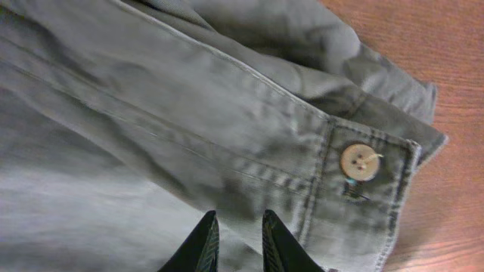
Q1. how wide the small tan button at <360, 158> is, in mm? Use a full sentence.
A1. To grasp the small tan button at <360, 158>, the gripper must open about 16 mm.

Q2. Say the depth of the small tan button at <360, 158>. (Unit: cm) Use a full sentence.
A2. The estimated depth of the small tan button at <360, 158> from the camera is 10.6 cm.

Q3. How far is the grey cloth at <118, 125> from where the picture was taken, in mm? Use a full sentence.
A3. In this image, the depth of the grey cloth at <118, 125> is roughly 102 mm.

